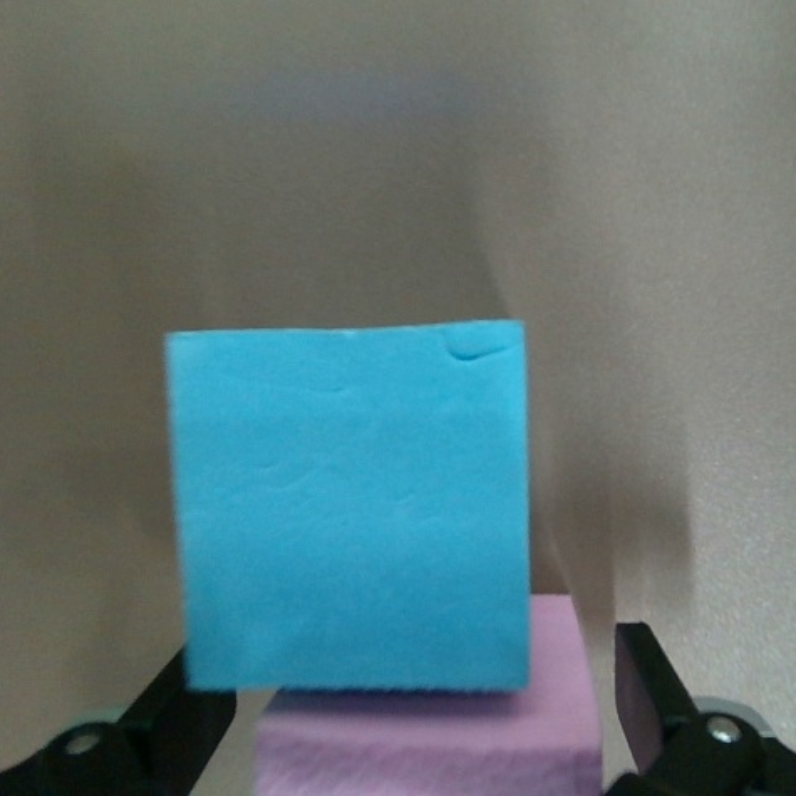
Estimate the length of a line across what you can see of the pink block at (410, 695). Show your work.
True size ≈ 5.9 cm
Endpoints: (273, 695), (594, 695)
Apparent size = 594 - 273 = 321 px
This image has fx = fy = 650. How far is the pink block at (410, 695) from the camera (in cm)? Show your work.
Distance from the camera = focal length * true size / apparent size = 650 * 5.9 / 321 = 11.9 cm
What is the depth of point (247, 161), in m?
0.17
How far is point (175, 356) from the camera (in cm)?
10.6
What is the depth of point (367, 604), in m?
0.11
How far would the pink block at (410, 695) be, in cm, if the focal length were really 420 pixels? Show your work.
Distance from the camera = focal length * true size / apparent size = 420 * 5.9 / 321 = 7.7 cm
